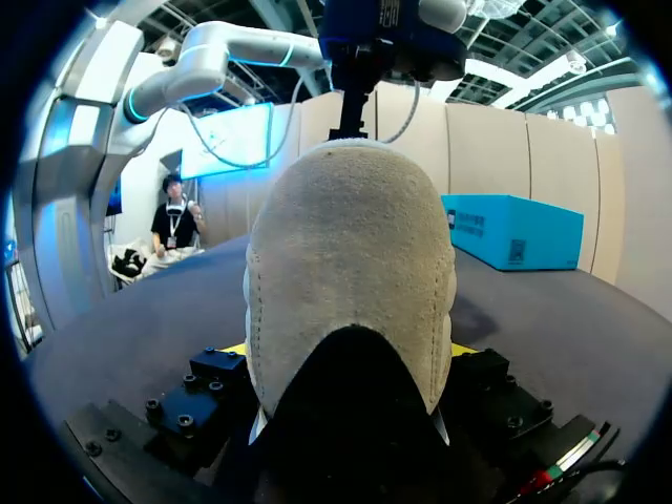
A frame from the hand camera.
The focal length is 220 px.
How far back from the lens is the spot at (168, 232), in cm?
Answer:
The depth is 138.0 cm.
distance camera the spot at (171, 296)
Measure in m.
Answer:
It's about 0.216 m away.
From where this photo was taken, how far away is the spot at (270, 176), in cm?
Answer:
187.6 cm.
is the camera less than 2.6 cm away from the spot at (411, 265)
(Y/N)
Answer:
N
